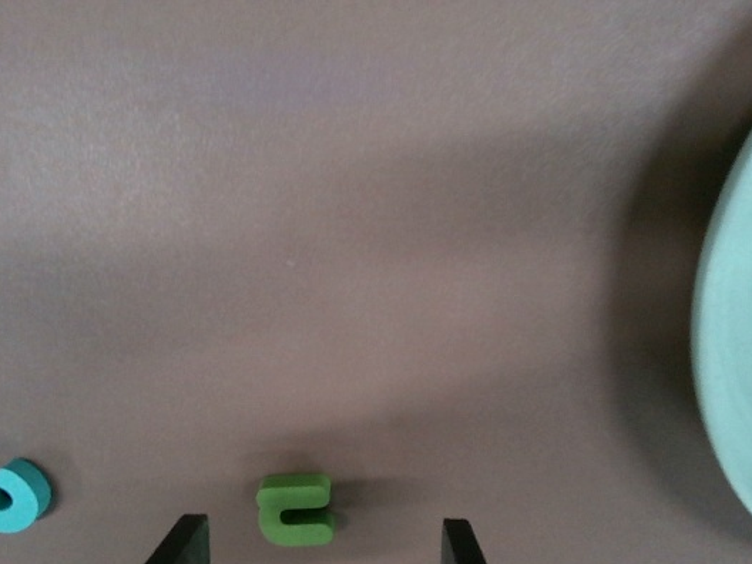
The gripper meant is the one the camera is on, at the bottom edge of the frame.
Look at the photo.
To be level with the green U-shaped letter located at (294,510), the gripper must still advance 23 mm.
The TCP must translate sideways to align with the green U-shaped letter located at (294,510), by 12 mm to the left.
